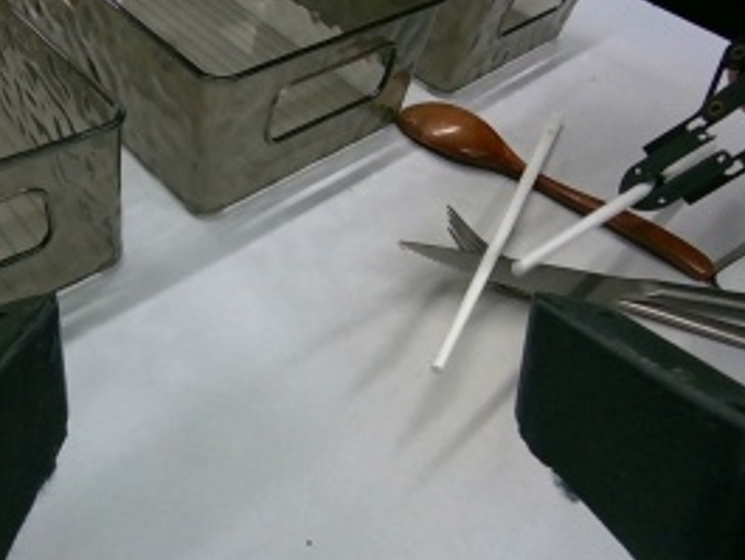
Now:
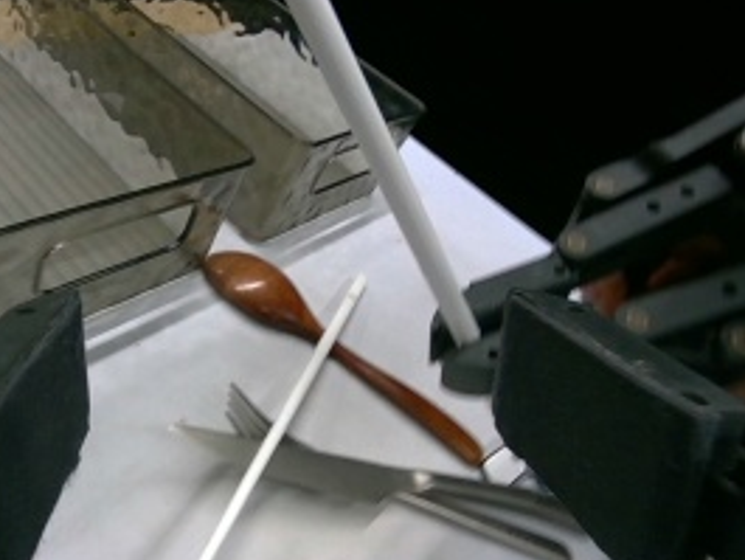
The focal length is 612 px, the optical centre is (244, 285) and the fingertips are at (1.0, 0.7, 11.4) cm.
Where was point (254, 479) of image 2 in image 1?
[480, 286]
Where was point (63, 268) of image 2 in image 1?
[282, 119]
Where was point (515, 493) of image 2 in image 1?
out of view
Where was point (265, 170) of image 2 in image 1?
[450, 18]
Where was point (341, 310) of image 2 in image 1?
[541, 146]
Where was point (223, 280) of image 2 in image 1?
[420, 128]
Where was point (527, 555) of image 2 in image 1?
out of view
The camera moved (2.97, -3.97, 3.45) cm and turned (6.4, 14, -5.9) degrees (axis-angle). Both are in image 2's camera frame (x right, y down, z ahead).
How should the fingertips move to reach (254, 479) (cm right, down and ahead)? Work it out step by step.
Match in image 1: (480, 286)
Lens distortion: small
Corrected for the turn = (480, 286) rotated by (-6.4, -14, 5.9) degrees = (317, 368)
Disparity in y = 368 − 479 = -111 px
Pixels from centre = 368 − 285 = 83 px
Depth = (focal length × move down − pixels from centre × move ahead) / disparity = (612 × (-3.97) − 83 × 3.45) / (-111) = (-2429.64 − 286.35) / (-111) = -2715.99 / (-111) = 24.5 cm
Right of the camera = (x − centre x) × depth / focal length = (254 − 244) × 24.5 / 612 = 0.4 cm
Down from the camera = (y − centre y) × depth / focal length = (479 − 285) × 24.5 / 612 = 7.8 cm
Offset = (right, down, depth) − fingertips = (0.4, 7.8, 24.5) − (1.0, 0.7, 11.4) = (-0.6, 7.1, 13.1) cm
Between the fingers? no
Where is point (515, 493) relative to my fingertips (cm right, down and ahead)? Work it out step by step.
Match in image 1: out of view, so can't triangulate
Estimated depth ≈ 30.0 cm
Right of the camera ≈ 13.4 cm
Down from the camera ≈ 10.3 cm
Offset = (right, down, depth) − fingertips = (13.4, 10.3, 30.0) − (1.0, 0.7, 11.4) = (12.4, 9.6, 18.6) cm
Between the fingers? no
